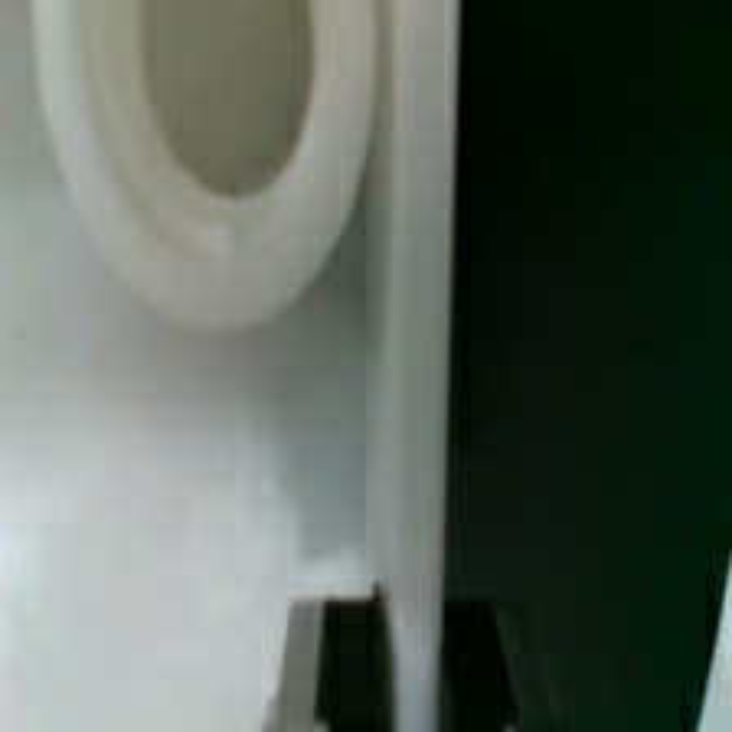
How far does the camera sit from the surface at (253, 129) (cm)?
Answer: 6.8 centimetres.
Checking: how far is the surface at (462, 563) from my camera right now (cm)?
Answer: 8.7 centimetres.
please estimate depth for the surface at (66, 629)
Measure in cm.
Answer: 7.7 centimetres.
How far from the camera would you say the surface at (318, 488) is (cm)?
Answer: 7.9 centimetres.
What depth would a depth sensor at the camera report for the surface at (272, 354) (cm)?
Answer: 7.4 centimetres.
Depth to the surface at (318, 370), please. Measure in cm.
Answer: 7.5 centimetres.
